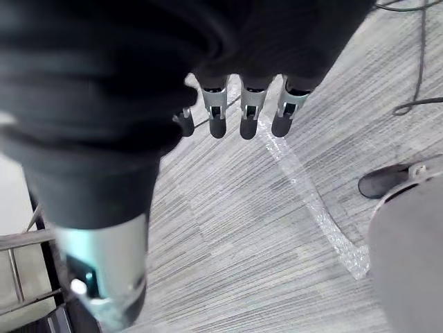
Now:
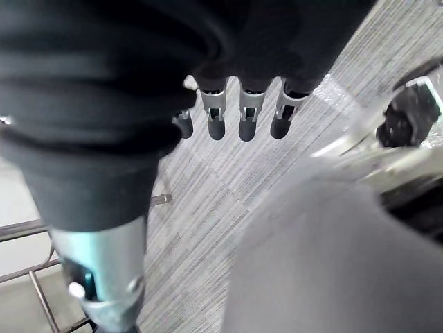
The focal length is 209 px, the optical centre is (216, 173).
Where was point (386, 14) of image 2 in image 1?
[356, 135]
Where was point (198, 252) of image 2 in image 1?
[158, 271]
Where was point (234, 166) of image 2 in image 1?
[204, 211]
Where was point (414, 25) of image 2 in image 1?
[376, 154]
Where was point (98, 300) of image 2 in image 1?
on the gripper
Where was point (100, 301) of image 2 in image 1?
on the gripper
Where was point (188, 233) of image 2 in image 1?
[154, 252]
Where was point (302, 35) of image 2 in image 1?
on the gripper
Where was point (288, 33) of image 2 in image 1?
on the gripper
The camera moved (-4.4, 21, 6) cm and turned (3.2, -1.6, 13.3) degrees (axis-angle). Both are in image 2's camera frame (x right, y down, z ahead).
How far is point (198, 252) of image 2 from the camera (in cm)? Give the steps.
Same point in image 1: (158, 271)
Lens distortion: small
Without the rotation = (158, 271) rotated by (-3.2, 1.6, -13.3) degrees = (189, 295)
Shift in y = 295 − 252 = 43 px
Pixels from centre = 295 − 173 = 122 px
Depth = (focal length × move down − pixels from centre × move ahead) ÷ shift = (209 × 21 − 122 × 6) ÷ 43 = (4389 − 732) ÷ 43 = 3657 ÷ 43 = 85.0 cm
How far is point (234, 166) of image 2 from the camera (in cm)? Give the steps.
Same point in image 1: (204, 211)
Lens distortion: small
Without the rotation = (204, 211) rotated by (-3.2, 1.6, -13.3) degrees = (220, 224)
Shift in y = 224 − 166 = 58 px
Pixels from centre = 224 − 173 = 51 px
Depth = (focal length × move down − pixels from centre × move ahead) ÷ shift = (209 × 21 − 51 × 6) ÷ 58 = (4389 − 306) ÷ 58 = 4083 ÷ 58 = 70.4 cm
